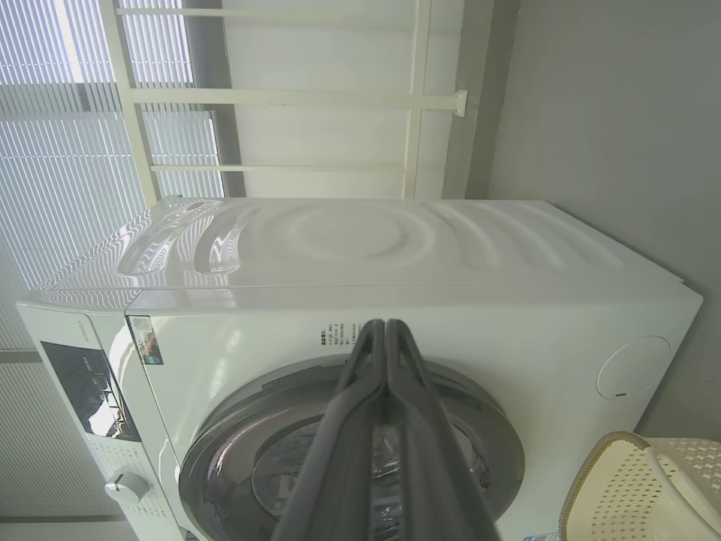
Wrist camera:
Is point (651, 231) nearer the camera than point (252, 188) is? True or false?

true

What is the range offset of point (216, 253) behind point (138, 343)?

9.4 centimeters

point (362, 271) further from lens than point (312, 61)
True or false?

false

